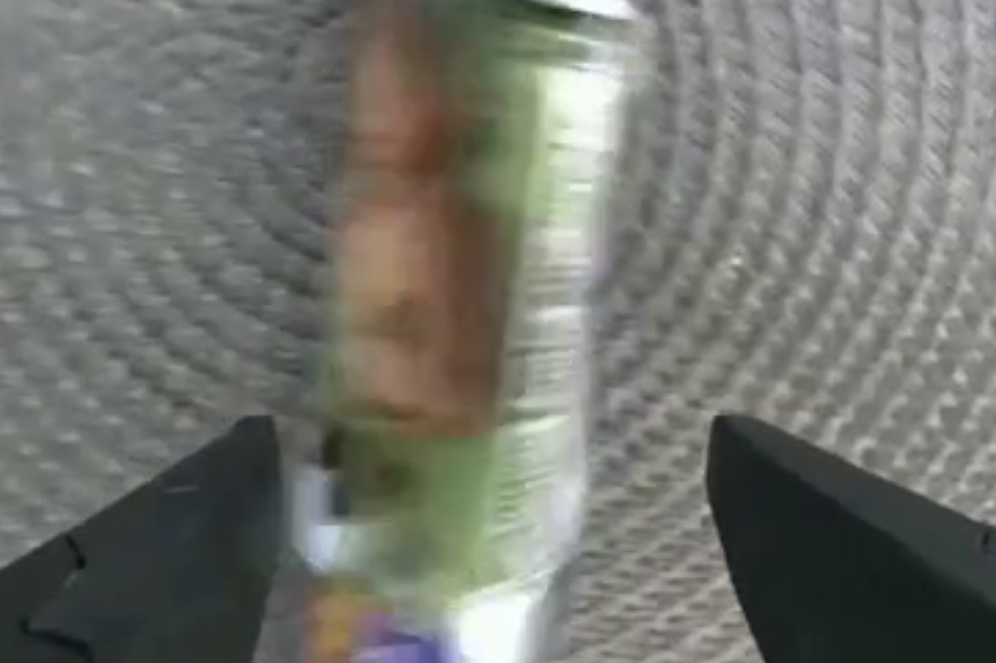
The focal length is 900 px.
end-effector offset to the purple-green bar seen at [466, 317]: Left by 0.007 m, up by 0.018 m and forward by 0.004 m
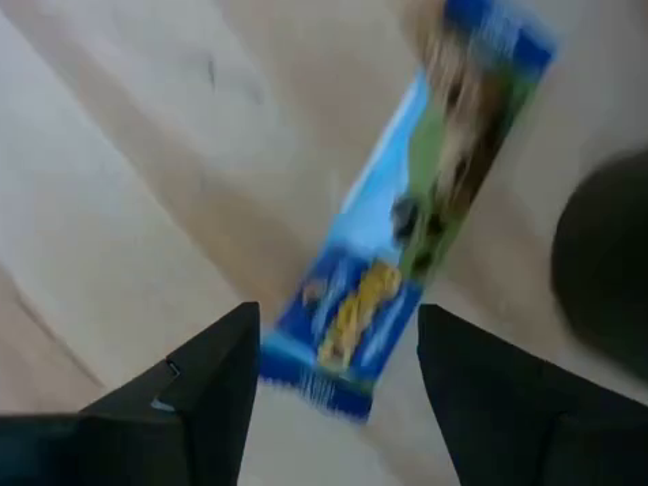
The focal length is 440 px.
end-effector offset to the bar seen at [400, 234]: Right by 0.019 m, up by 0.015 m and forward by 0.022 m
